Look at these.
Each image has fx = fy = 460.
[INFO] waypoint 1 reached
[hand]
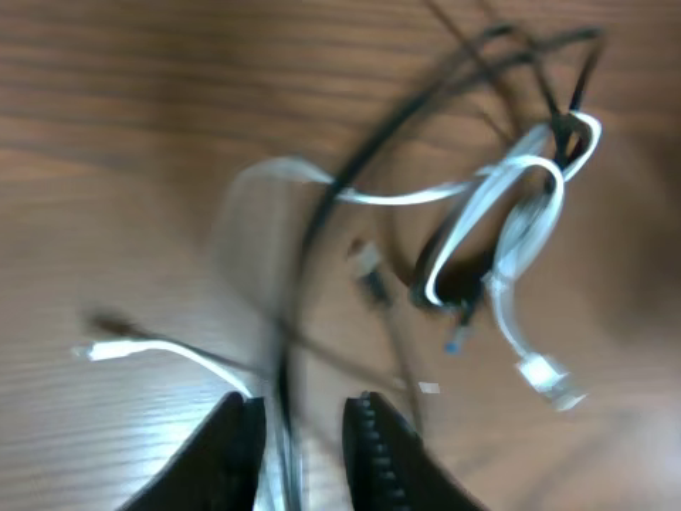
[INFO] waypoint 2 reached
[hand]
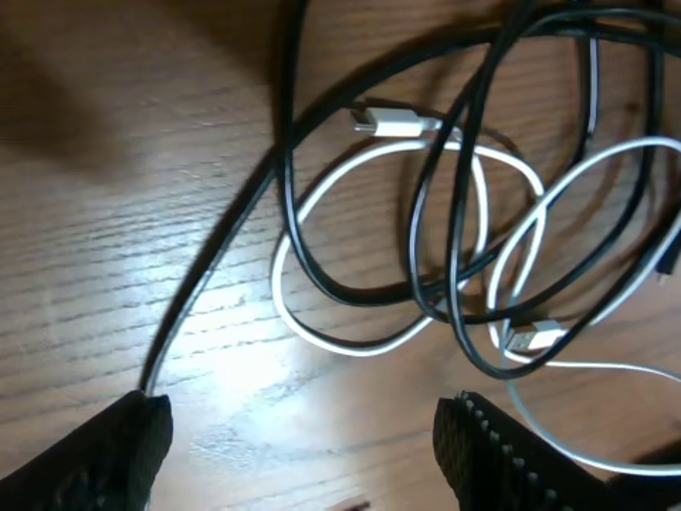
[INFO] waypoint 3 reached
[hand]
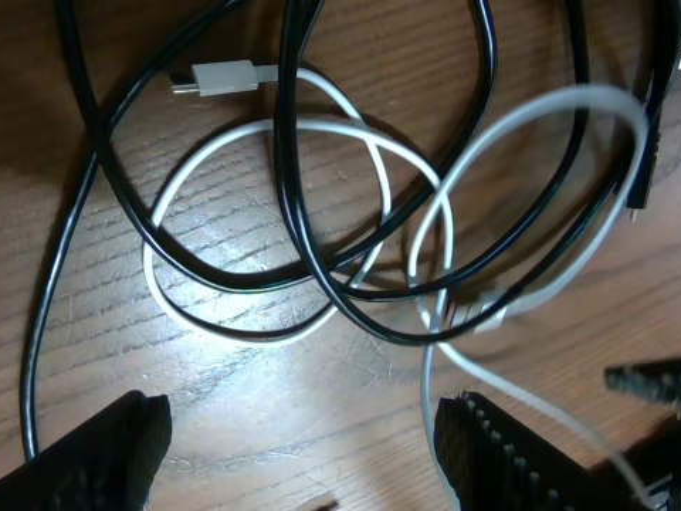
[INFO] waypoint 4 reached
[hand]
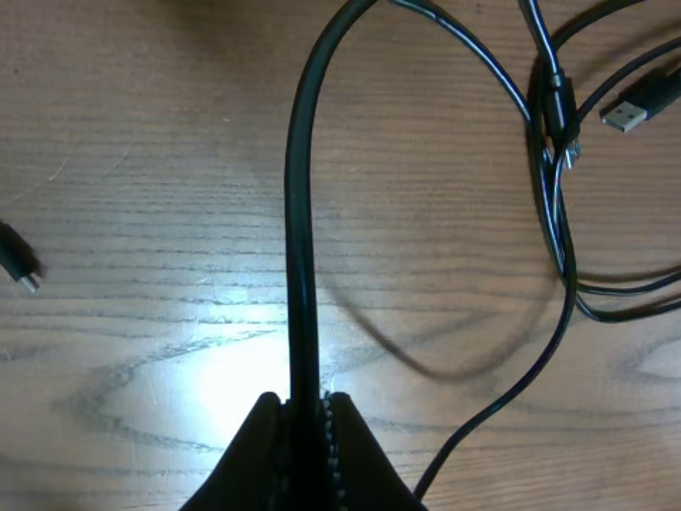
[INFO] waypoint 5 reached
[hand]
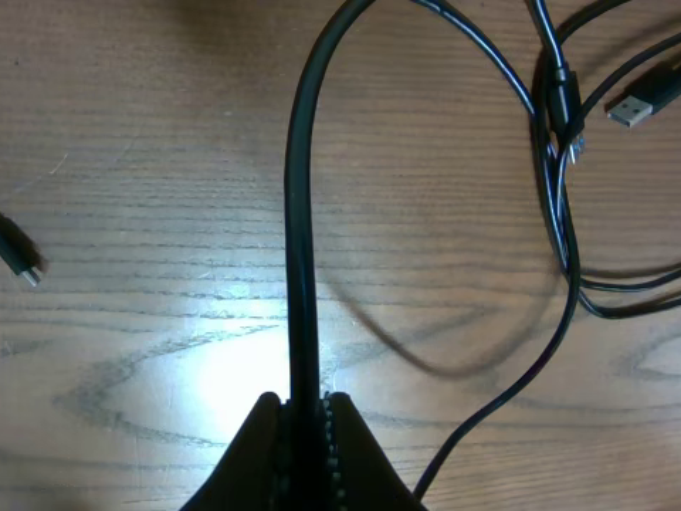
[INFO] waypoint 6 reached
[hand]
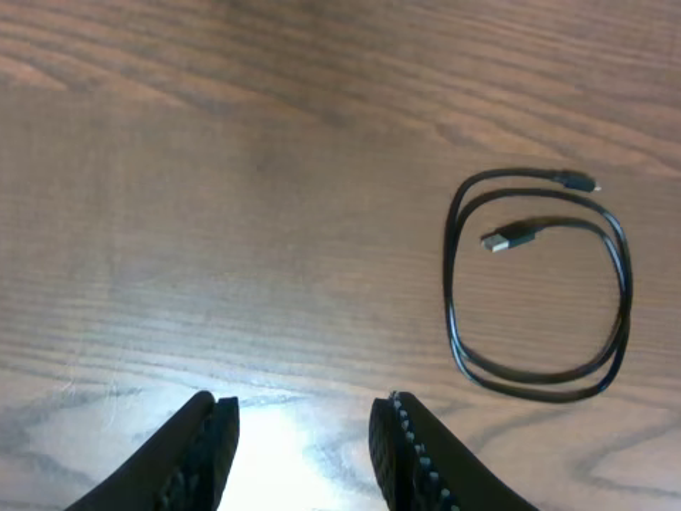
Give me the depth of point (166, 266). around 285 mm
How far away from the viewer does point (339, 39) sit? around 308 mm
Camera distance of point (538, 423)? around 344 mm
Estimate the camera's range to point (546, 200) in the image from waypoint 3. around 191 mm
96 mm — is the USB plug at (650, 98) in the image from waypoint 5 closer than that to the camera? no
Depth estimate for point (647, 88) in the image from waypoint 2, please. around 195 mm
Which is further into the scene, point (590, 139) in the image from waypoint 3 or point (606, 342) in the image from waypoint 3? point (606, 342) in the image from waypoint 3
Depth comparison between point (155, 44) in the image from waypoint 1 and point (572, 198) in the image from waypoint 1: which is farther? point (572, 198) in the image from waypoint 1
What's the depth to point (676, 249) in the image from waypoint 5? around 270 mm
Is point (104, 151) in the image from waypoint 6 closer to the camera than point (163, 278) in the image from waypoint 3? no
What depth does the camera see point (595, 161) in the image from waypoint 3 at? around 197 mm
